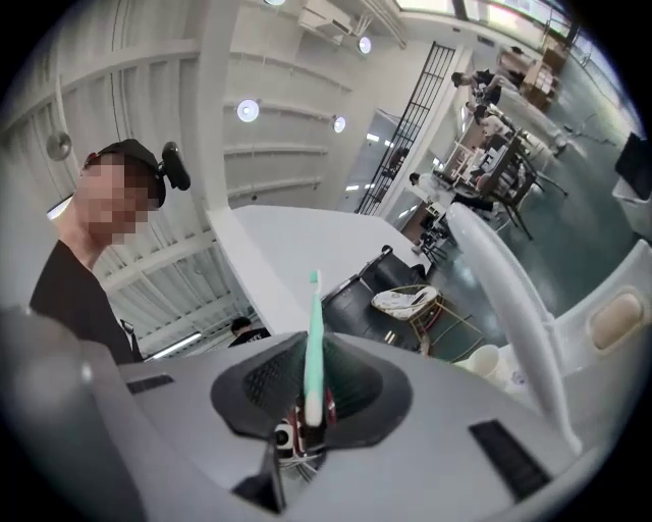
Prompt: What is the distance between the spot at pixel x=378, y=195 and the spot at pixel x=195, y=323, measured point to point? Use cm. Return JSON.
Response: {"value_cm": 715}

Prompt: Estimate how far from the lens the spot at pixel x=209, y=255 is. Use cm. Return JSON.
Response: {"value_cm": 198}

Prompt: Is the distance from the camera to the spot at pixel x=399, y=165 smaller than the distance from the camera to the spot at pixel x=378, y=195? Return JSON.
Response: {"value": true}

